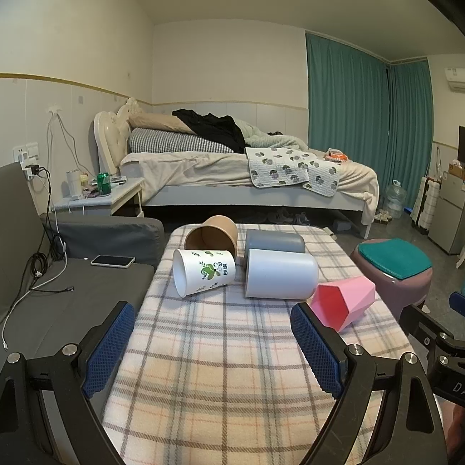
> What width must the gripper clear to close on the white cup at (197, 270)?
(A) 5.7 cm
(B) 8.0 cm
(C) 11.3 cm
A
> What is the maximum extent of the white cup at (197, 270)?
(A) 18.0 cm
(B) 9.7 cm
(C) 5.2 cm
B
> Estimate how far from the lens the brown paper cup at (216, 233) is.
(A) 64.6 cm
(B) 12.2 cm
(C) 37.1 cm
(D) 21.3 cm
C
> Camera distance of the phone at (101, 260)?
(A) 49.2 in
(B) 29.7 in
B
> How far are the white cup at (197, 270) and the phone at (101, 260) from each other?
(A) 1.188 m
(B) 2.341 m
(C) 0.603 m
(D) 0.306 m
C
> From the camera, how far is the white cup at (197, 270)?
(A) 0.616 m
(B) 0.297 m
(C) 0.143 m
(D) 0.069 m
B
